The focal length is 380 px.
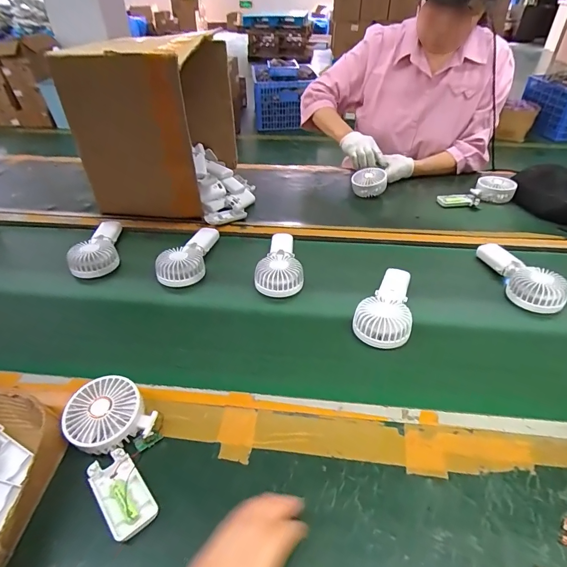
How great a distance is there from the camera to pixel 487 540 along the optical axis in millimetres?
375

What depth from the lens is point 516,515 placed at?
39.2 centimetres

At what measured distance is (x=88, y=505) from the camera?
397 millimetres

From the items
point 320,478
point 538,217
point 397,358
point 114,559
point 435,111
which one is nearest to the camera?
point 114,559

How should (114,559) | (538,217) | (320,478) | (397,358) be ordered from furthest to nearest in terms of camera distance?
(538,217), (397,358), (320,478), (114,559)

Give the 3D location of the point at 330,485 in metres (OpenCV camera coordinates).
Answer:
(0.053, 0.226, 0.420)

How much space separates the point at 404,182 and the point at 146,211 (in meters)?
0.68

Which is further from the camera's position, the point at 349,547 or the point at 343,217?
the point at 343,217

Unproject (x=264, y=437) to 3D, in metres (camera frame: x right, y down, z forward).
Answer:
(-0.024, 0.188, 0.458)

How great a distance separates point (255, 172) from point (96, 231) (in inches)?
18.24

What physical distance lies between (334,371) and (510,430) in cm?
24.5

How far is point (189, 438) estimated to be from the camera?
0.47 meters

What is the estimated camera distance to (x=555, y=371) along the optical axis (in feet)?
1.86

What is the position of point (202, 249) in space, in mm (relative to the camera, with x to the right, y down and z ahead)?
(-159, -66, 741)

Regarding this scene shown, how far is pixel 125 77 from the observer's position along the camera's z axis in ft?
2.43

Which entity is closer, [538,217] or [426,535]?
[426,535]

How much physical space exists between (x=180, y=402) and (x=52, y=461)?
150mm

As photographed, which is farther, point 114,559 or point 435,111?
point 435,111

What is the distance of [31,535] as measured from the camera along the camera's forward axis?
0.39 metres

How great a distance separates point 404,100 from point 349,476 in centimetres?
98.5

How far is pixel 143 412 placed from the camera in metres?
0.47

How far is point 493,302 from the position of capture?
0.65m

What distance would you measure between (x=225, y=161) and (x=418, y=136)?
546 millimetres
